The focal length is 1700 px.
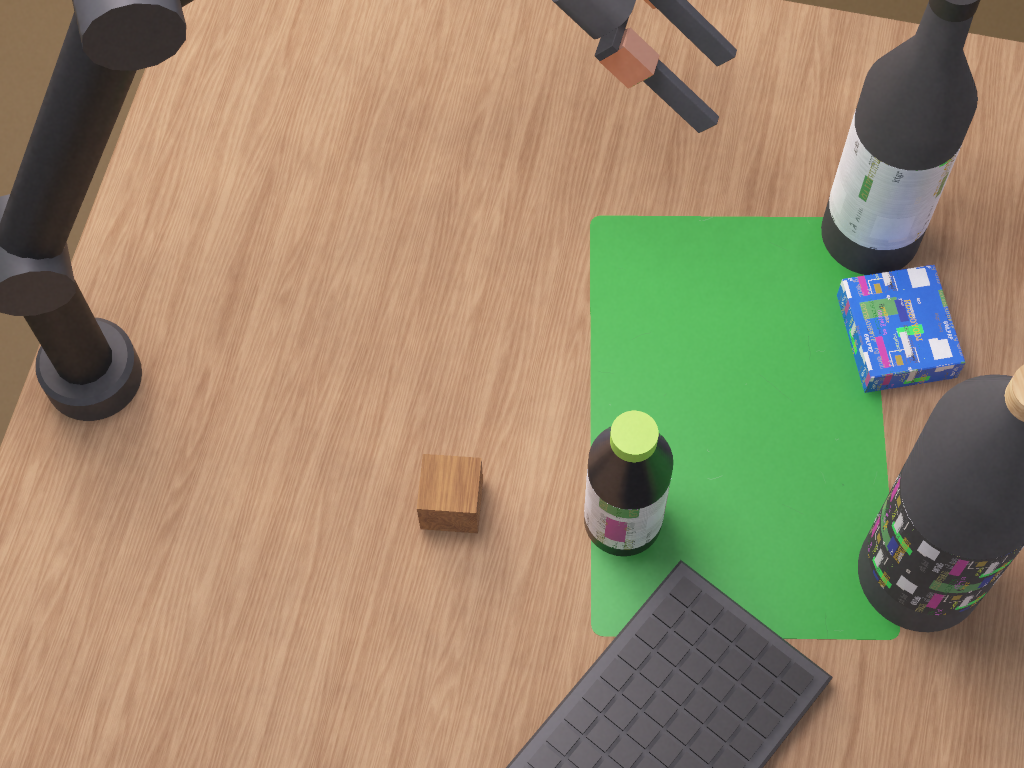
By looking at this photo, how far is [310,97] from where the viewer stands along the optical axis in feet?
4.47

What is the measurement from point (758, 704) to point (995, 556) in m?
0.20

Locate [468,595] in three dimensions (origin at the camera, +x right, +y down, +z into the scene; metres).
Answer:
(-0.030, 0.148, 1.186)

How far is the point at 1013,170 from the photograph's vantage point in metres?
1.32

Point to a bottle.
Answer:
[902,144]

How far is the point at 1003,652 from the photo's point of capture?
1164mm

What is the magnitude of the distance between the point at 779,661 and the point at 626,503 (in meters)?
0.16

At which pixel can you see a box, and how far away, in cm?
(900,328), 123.8 cm

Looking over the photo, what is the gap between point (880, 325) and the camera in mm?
1239

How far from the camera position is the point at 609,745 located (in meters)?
1.12

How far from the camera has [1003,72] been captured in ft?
4.47

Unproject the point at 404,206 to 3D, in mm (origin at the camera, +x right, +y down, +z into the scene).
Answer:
(-84, -138, 1319)

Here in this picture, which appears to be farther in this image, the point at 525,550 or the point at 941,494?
the point at 525,550

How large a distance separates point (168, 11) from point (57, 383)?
1.390ft

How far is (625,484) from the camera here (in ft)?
3.57

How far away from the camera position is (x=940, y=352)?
1.23m

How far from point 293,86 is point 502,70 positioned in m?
0.17

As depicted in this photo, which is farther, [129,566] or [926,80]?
[129,566]

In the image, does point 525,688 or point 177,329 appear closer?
point 525,688
